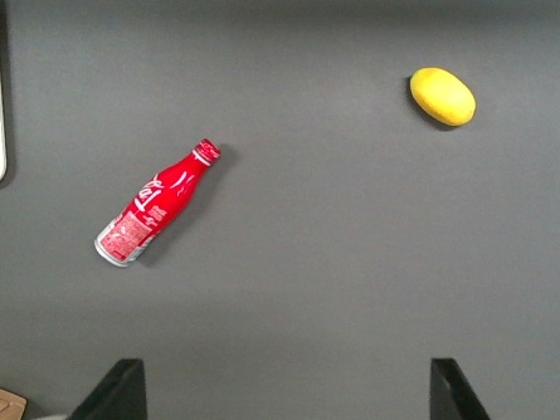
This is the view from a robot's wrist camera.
What distance is pixel (272,333) from the camera at? No need to be exact. Tell me briefly. Depth: 62cm.
Is a bottle in the frame? (Y/N) Y.
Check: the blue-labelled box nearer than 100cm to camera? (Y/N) I can't answer that: there isn't a blue-labelled box in the photo.
